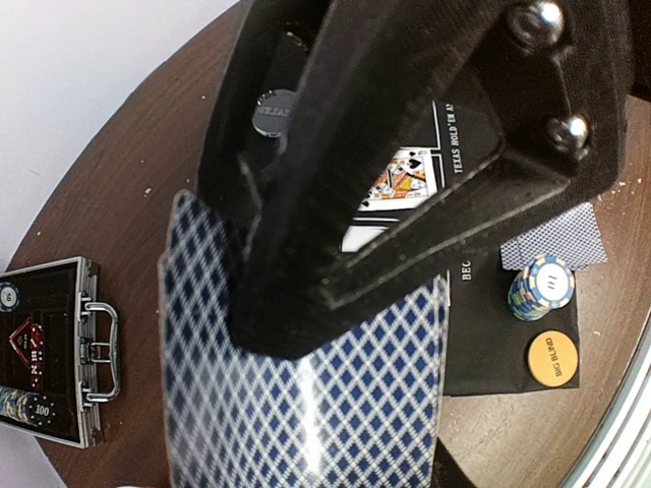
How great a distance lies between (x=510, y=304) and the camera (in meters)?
0.26

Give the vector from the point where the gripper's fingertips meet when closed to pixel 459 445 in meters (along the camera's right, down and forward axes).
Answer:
(0.103, 0.108, 0.149)

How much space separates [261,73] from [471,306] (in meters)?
0.25

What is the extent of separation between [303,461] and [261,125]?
1.123ft

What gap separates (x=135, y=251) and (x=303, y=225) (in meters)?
0.36

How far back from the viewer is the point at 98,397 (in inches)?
10.48

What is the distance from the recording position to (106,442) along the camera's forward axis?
274 mm

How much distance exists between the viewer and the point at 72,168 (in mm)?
386

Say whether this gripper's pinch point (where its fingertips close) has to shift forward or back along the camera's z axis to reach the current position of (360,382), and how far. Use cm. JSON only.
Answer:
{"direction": "back", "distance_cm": 3.9}

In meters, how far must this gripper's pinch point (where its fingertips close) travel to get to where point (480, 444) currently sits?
0.22

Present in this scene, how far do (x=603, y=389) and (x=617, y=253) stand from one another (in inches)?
5.39

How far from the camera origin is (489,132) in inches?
12.38

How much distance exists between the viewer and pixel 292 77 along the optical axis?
36.1 centimetres

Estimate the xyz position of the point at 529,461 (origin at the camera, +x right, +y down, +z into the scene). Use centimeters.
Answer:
(17.0, 18.2, 22.9)

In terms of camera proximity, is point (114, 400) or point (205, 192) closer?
point (205, 192)

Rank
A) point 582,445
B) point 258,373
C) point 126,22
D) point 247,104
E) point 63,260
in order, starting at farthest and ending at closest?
point 126,22, point 63,260, point 582,445, point 247,104, point 258,373

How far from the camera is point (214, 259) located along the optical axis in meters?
0.06

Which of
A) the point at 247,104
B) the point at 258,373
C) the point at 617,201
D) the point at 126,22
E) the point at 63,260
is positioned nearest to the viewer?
the point at 258,373

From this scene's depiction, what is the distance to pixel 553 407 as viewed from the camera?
23.9cm

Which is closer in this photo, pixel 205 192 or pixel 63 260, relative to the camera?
pixel 205 192

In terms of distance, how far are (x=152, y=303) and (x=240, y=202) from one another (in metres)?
0.28

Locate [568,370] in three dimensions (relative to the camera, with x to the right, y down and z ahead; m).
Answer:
(0.196, 0.098, 0.231)

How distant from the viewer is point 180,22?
400mm

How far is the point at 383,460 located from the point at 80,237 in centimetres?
44.3

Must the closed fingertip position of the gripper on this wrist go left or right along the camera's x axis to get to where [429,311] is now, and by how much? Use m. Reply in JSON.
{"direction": "right", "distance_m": 0.016}

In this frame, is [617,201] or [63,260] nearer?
[617,201]

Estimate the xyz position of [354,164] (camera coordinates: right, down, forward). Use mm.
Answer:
(2, -10, 37)
